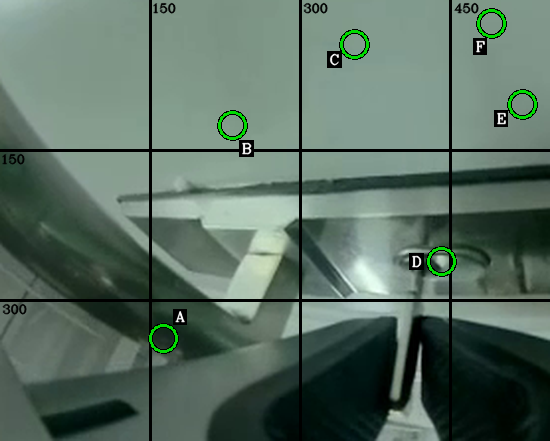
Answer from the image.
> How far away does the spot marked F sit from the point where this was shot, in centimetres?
approximately 4.1 cm
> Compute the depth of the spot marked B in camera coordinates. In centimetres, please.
approximately 10.3 cm
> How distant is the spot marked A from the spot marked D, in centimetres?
approximately 11.6 cm
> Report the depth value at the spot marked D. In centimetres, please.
approximately 10.9 cm
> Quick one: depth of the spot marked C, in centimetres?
approximately 6.1 cm
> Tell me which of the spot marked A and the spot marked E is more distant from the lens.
the spot marked A
